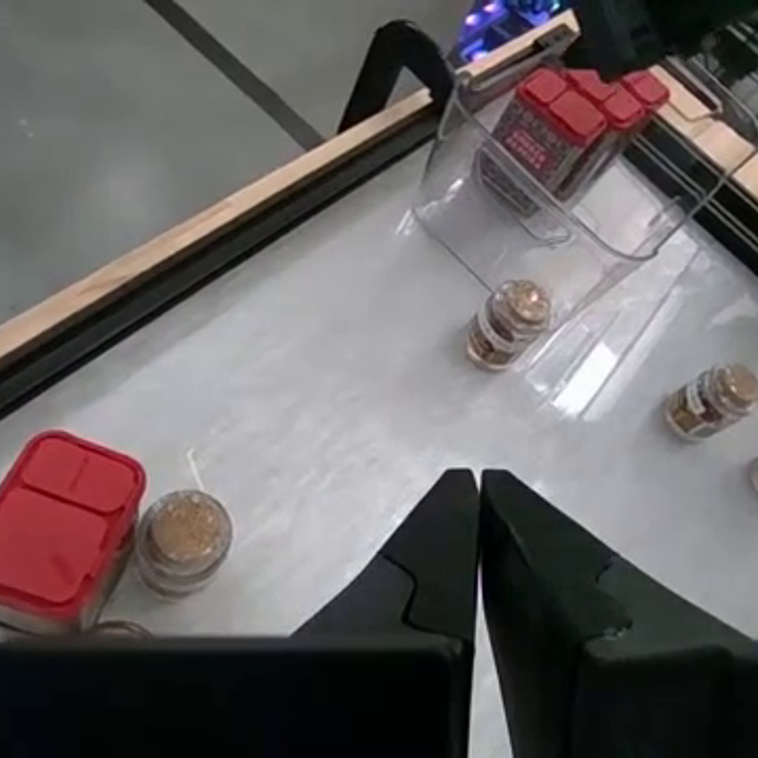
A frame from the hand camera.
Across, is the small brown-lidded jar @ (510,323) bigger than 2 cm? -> Yes
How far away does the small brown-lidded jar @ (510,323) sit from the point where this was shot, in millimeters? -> 433 mm
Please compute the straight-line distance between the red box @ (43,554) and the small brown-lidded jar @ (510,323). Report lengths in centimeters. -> 28.7 cm
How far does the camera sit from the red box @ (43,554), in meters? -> 0.248 m
